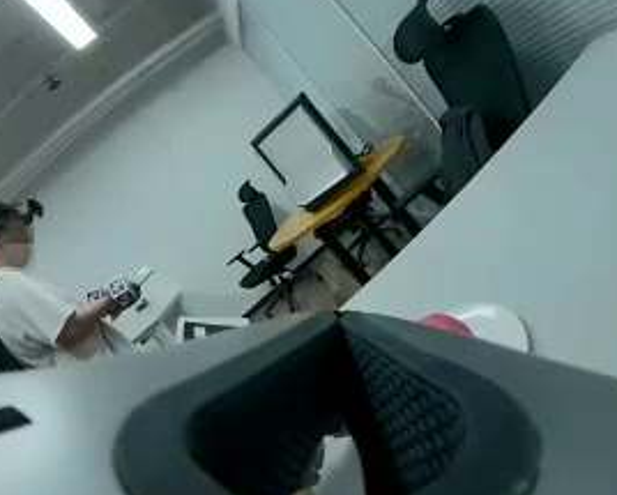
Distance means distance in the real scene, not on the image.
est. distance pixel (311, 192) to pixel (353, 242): 1.45 m.
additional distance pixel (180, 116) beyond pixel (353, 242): 0.69 m.
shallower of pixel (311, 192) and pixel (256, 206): Pixel (311, 192).
